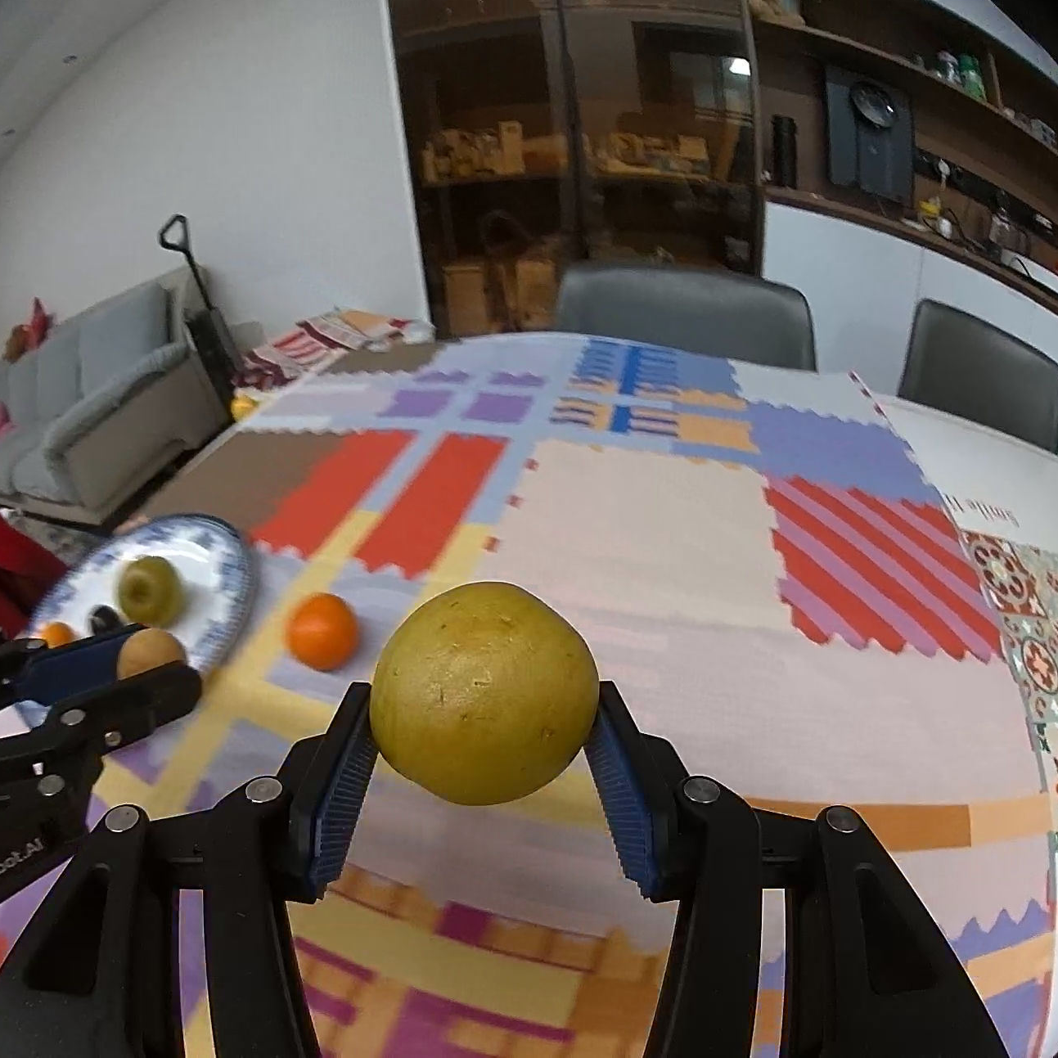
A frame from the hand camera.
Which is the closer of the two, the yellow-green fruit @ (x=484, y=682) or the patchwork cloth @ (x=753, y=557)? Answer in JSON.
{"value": "yellow-green fruit"}
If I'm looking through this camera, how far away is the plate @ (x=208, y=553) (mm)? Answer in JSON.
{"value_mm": 337}
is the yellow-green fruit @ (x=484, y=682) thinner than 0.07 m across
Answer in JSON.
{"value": true}
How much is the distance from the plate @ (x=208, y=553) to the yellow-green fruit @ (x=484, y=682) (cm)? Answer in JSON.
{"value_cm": 32.2}
